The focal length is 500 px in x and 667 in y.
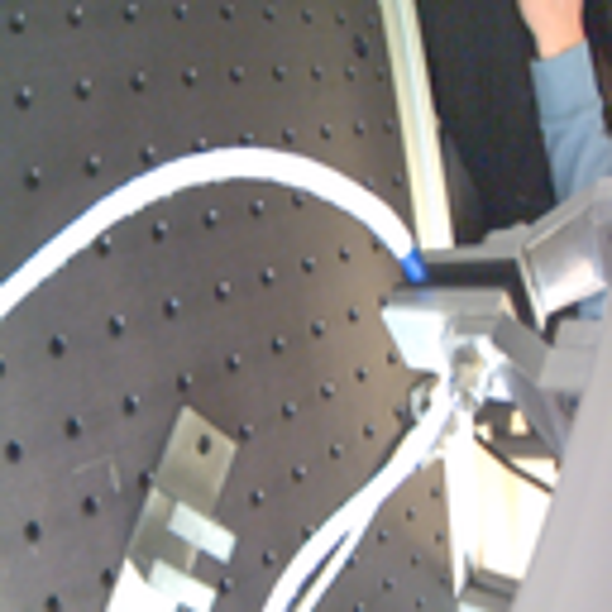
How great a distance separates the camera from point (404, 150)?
30.1cm

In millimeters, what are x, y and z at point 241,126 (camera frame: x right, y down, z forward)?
(-29, -64, 232)

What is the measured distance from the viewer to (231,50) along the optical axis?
0.230 meters

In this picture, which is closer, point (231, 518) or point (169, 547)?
point (169, 547)

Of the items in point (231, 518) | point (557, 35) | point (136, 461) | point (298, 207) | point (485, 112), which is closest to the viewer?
point (136, 461)

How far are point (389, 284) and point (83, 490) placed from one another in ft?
0.609

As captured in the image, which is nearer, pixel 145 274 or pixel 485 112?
pixel 145 274

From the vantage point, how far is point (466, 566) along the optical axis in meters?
0.348

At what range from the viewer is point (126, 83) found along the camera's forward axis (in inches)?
7.81

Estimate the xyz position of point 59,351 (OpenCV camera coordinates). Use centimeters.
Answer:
(-9.6, 1.4, 18.5)

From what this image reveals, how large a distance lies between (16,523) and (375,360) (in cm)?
19.3

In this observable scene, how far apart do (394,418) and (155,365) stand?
146 mm

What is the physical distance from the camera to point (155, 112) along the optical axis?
0.206 meters

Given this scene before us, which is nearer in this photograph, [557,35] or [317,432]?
[317,432]

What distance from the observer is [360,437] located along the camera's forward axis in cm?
27.2

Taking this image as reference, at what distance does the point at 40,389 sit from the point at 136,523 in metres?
0.058

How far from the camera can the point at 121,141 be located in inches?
7.75

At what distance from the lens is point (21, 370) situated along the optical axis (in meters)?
0.171

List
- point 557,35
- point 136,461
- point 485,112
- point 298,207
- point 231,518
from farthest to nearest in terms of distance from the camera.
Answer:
point 485,112, point 557,35, point 298,207, point 231,518, point 136,461

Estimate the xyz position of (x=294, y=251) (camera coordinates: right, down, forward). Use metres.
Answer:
(-0.004, -0.020, 0.248)

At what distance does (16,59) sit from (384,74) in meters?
0.208

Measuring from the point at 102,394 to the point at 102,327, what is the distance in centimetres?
2.0

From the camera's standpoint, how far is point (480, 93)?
68.2 centimetres
